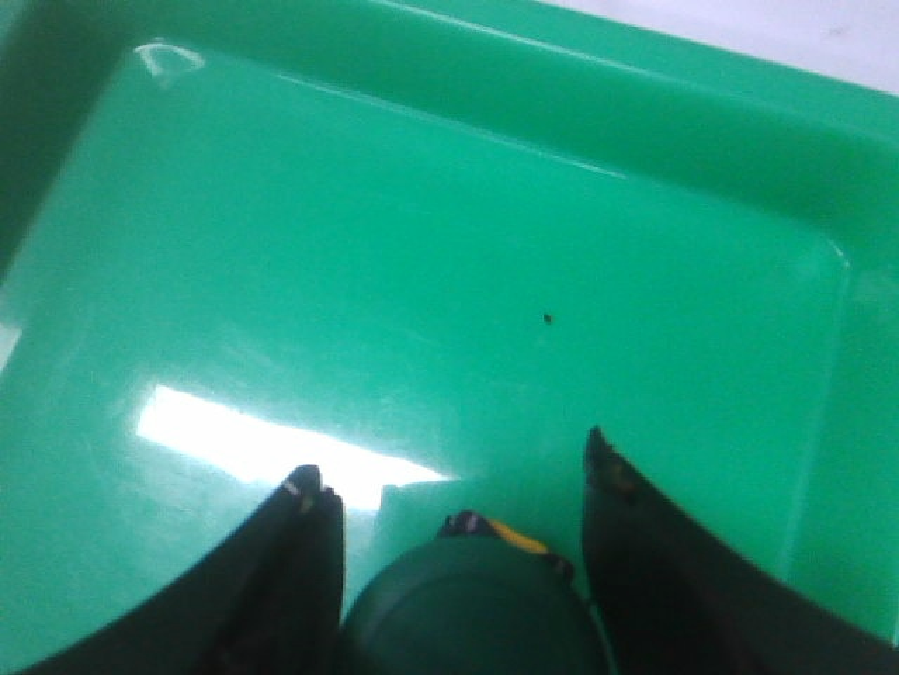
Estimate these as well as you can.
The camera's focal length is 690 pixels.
[request] how far from the green tray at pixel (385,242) are the gripper tips right now
Use mm. Answer in JSON.
[reply] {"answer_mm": 96}
